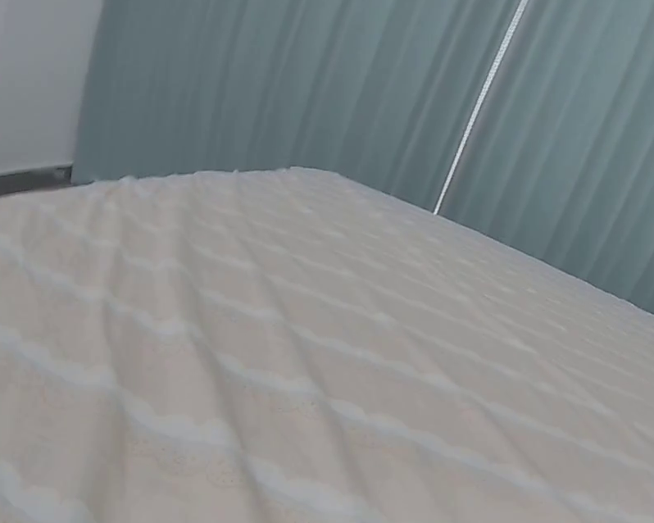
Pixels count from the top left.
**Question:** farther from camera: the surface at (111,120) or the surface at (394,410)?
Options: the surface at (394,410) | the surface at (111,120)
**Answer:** the surface at (111,120)

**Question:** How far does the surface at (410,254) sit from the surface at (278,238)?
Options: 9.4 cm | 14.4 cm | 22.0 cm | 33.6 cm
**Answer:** 22.0 cm

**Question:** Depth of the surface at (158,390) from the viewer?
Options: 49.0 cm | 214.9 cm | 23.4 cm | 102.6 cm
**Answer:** 23.4 cm

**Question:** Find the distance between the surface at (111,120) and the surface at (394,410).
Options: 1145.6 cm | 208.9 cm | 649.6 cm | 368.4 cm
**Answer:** 208.9 cm

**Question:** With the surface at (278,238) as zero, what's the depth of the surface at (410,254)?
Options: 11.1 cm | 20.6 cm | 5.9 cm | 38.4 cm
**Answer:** 11.1 cm

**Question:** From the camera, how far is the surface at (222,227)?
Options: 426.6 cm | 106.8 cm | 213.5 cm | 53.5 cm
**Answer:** 53.5 cm

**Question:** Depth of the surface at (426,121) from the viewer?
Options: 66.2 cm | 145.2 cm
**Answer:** 145.2 cm

